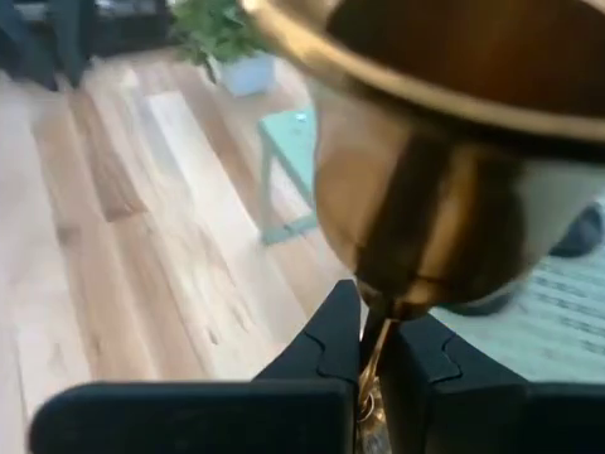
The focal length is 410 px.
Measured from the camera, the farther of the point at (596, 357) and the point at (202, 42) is the point at (202, 42).
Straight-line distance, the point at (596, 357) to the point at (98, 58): 655 mm.
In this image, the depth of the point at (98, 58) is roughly 589 mm.
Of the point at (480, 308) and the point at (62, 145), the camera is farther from the point at (62, 145).
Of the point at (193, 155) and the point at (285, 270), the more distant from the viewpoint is the point at (193, 155).
